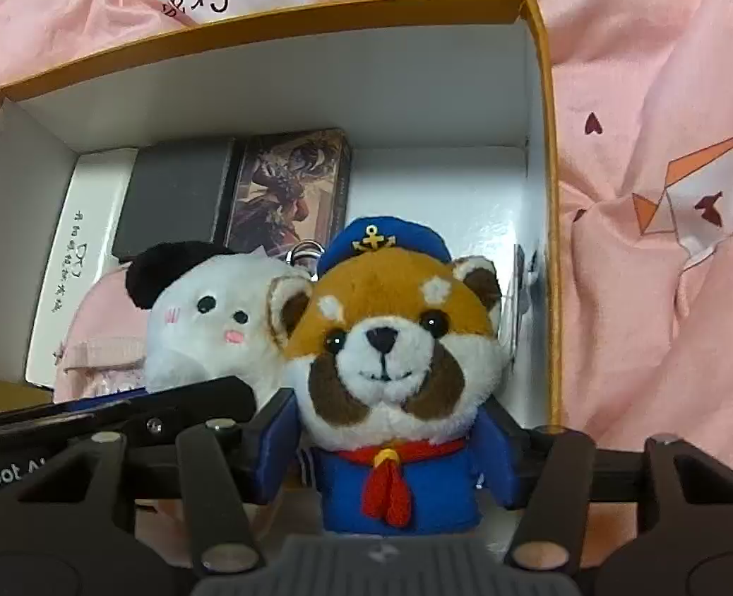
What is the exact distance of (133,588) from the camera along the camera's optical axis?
0.049 metres

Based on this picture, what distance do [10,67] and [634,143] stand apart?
54.0cm

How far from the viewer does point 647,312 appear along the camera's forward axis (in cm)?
21.0

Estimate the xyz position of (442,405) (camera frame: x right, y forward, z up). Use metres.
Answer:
(0.018, 0.121, -0.025)

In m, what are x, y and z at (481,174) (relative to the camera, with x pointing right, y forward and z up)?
(0.060, 0.269, 0.065)

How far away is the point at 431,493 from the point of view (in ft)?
0.396

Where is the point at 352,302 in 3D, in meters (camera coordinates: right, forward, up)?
(-0.004, 0.137, -0.001)

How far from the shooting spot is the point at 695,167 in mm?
208

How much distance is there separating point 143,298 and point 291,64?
12.3cm

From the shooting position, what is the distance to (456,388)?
4.82 inches

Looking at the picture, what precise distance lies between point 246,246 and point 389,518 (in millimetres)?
183

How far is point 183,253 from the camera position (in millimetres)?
200

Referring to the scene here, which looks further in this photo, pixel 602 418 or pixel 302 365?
pixel 602 418

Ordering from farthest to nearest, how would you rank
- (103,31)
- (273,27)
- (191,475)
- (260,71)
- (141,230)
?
1. (103,31)
2. (141,230)
3. (260,71)
4. (273,27)
5. (191,475)

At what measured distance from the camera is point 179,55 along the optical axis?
8.68 inches

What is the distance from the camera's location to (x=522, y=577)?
0.051 meters

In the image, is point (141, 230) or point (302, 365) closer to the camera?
point (302, 365)

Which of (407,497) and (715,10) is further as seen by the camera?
(715,10)

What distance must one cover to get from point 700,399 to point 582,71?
0.656ft

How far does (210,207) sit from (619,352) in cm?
21.5

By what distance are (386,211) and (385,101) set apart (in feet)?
0.197

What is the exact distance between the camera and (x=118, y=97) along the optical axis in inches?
9.97

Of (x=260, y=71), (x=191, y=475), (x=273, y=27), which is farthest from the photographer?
(x=260, y=71)
